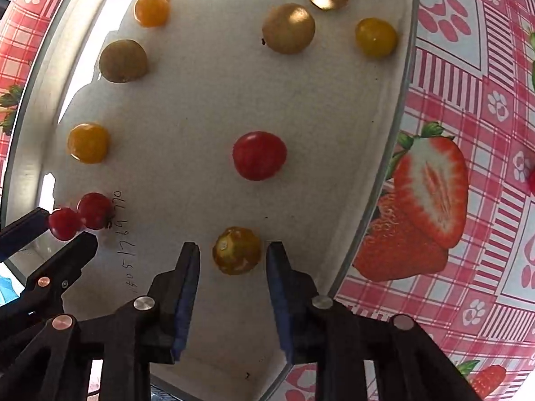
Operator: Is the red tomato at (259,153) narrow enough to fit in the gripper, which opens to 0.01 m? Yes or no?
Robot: No
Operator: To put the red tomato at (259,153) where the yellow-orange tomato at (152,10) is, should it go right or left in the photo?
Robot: Left
